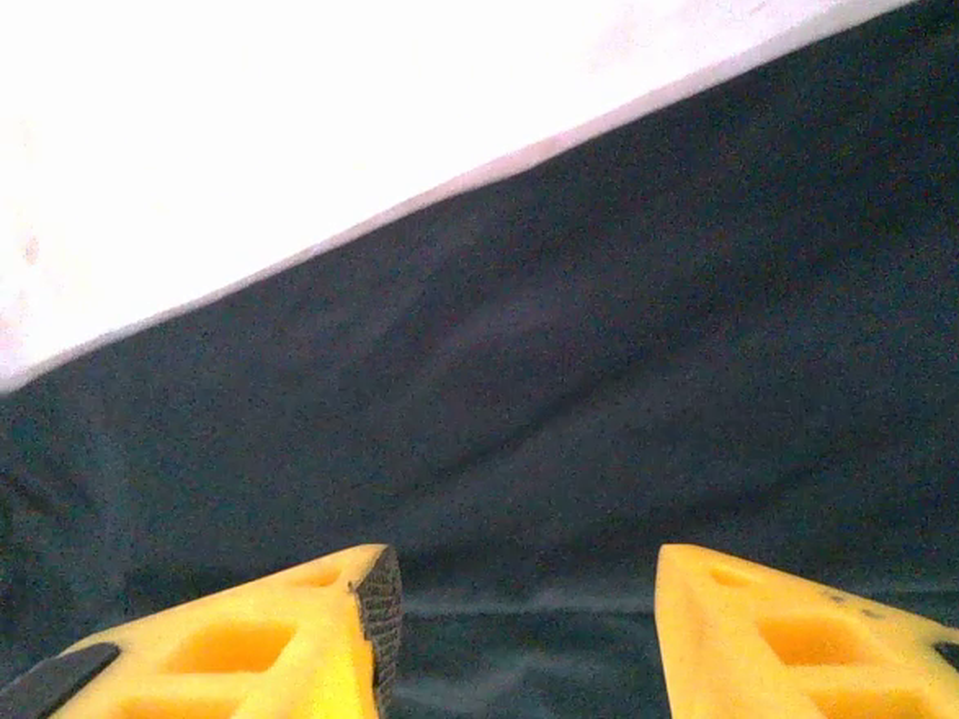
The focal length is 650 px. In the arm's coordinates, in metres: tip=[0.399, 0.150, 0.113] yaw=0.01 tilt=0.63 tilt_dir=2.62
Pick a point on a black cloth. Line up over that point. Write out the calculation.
Black cloth: pixel (742, 327)
Spot straight below the gripper: (715, 416)
Error right in the image ≈ 0.006 m
Error up in the image ≈ 0.025 m
Image right, in the arm's axes = (cos(yaw), sin(yaw)) = (cos(0.01), sin(0.01)) = (1.000, 0.010)
Image up, in the arm's axes = (-sin(yaw), cos(yaw)) = (-0.010, 1.000)
Move = error right × image right + error up × image up = 0.006 × (1.000, 0.010) + 0.025 × (-0.010, 1.000) = (0.006, 0.025) m
New position = tip + move = (0.399, 0.150) + (0.006, 0.025) = (0.405, 0.175) m
Length of the move = √(0.006² + 0.025²) = 0.026 m
Lined up already (within 0.02 m)? 0.026 ≥ 0.02, so no
